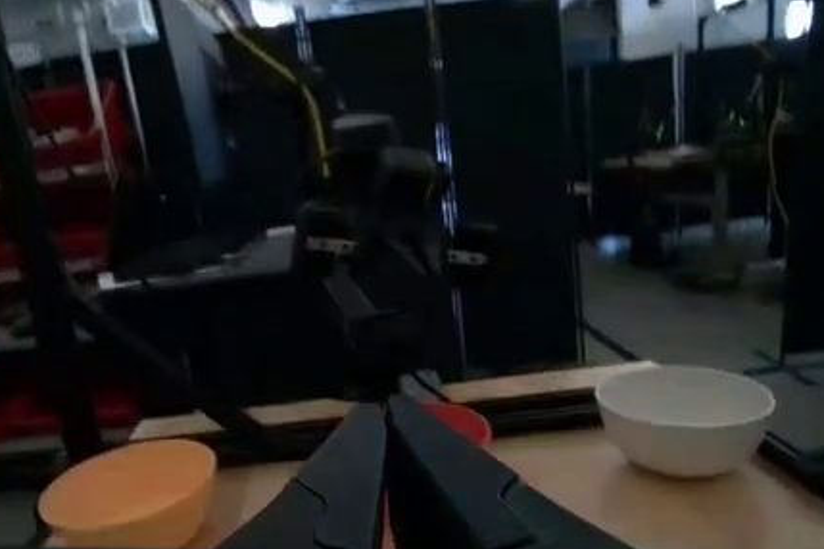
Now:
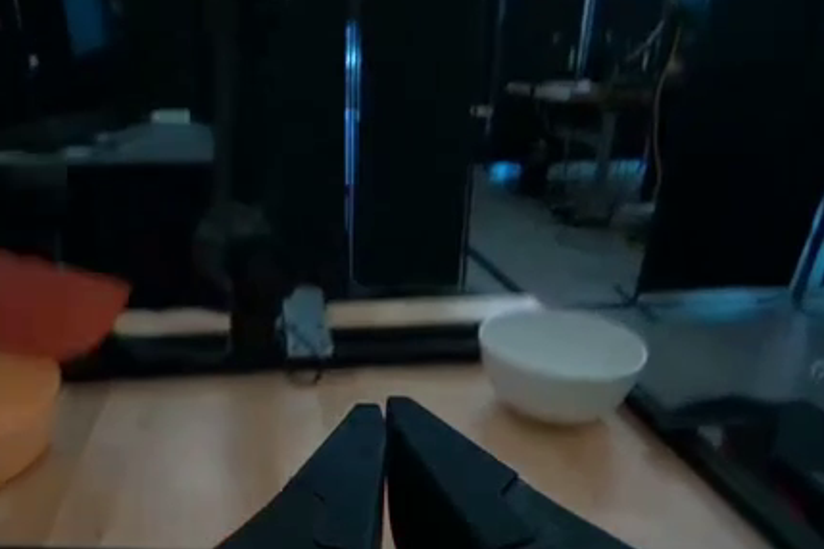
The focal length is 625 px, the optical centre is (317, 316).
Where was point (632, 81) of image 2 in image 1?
[738, 139]
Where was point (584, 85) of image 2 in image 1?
[687, 149]
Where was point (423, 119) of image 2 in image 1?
[520, 204]
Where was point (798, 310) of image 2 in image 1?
out of view
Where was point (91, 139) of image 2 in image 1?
[219, 258]
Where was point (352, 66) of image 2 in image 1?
[444, 163]
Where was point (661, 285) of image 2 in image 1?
[811, 344]
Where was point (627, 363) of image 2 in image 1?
[753, 410]
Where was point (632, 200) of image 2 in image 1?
[761, 258]
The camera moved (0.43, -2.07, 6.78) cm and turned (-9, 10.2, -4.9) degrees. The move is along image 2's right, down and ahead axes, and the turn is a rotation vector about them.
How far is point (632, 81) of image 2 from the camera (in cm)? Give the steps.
Same point in image 1: (738, 139)
Lens distortion: small
With the camera's turn undone = (738, 139) rotated by (9, -10.2, 4.9) degrees = (625, 82)
Shift in x = 625 - 632 = -7 px, too small to triangulate
Depth ~ 372.1 cm
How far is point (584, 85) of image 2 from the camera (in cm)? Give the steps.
Same point in image 1: (687, 149)
Lens distortion: small
With the camera's turn undone = (687, 149) rotated by (9, -10.2, 4.9) degrees = (580, 85)
Shift in x = 580 - 584 = -4 px, too small to triangulate
Depth ~ 383.1 cm
